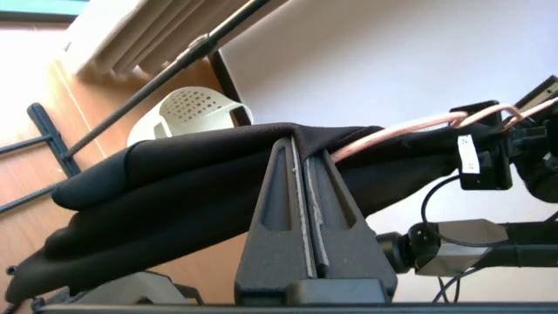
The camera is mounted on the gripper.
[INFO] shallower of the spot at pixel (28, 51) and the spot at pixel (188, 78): spot at pixel (28, 51)
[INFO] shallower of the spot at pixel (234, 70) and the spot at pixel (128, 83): spot at pixel (128, 83)
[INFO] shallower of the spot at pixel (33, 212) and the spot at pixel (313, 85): spot at pixel (33, 212)
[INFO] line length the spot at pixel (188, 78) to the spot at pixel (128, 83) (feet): 1
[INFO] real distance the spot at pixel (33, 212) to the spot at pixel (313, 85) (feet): 4
